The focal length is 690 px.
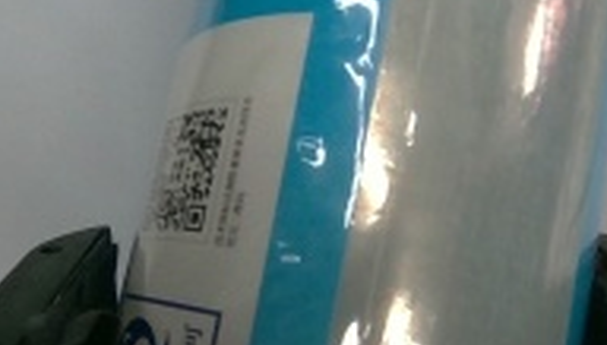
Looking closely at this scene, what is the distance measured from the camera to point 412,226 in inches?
2.72

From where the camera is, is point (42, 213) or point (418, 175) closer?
point (418, 175)

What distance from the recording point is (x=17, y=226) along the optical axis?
0.129 meters

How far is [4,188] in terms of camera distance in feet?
0.430

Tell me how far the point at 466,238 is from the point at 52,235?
8.5 centimetres

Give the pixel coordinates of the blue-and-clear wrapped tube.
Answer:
(371, 251)

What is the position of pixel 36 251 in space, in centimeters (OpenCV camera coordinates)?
(-3.3, 1.0, 8.4)

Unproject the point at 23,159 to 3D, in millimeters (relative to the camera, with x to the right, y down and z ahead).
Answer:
(-54, -2, 132)

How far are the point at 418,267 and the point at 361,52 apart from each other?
0.024 metres

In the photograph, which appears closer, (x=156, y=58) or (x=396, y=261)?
(x=396, y=261)

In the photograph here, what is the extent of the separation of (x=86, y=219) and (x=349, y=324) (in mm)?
82

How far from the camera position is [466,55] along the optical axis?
6.8 centimetres

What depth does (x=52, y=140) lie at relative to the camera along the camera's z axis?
133 millimetres

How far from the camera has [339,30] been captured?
77mm

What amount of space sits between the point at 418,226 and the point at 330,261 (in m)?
0.014

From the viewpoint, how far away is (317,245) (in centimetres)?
6.3

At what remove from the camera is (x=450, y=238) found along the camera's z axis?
74 millimetres
